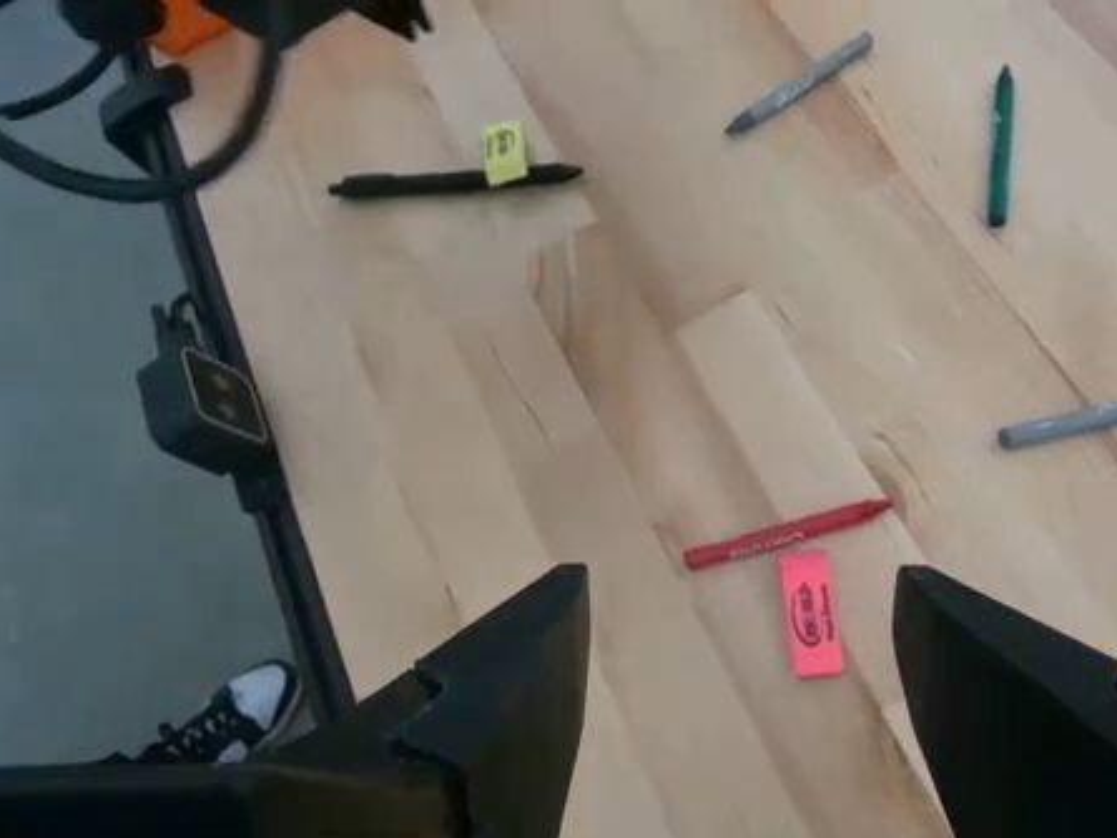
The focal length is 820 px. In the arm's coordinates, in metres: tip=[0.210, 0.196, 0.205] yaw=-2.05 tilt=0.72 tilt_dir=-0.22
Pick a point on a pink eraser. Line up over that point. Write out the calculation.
Pink eraser: pixel (807, 565)
Going straight down, the gripper lands at: (823, 687)
Error right in the image ≈ -0.004 m
Error up in the image ≈ 0.047 m
Image right, in the arm's axes = (cos(yaw), sin(yaw)) = (cos(-2.05), sin(-2.05)) = (-0.461, -0.887)
Image up, in the arm's axes = (-sin(yaw), cos(yaw)) = (0.887, -0.461)
Move = error right × image right + error up × image up = -0.004 × (-0.461, -0.887) + 0.047 × (0.887, -0.461) = (0.044, -0.018) m
New position = tip + move = (0.210, 0.196) + (0.044, -0.018) = (0.254, 0.178) m
Distance to move = √(0.044² + (-0.018)²) = 0.048 m
Lined up to begin with (within 0.02 m)? 0.048 ≥ 0.02, so no
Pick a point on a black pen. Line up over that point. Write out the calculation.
Black pen: pixel (365, 186)
Going straight down, the gripper lands at: (823, 687)
Error right in the image ≈ -0.233 m
Error up in the image ≈ 0.267 m
Image right, in the arm's axes = (cos(yaw), sin(yaw)) = (cos(-2.05), sin(-2.05)) = (-0.461, -0.887)
Image up, in the arm's axes = (-sin(yaw), cos(yaw)) = (0.887, -0.461)
Move = error right × image right + error up × image up = -0.233 × (-0.461, -0.887) + 0.267 × (0.887, -0.461) = (0.344, 0.084) m
New position = tip + move = (0.210, 0.196) + (0.344, 0.084) = (0.554, 0.280) m
Distance to move = √(0.344² + 0.084²) = 0.354 m
Lined up to begin with (within 0.02 m)? 0.354 ≥ 0.02, so no
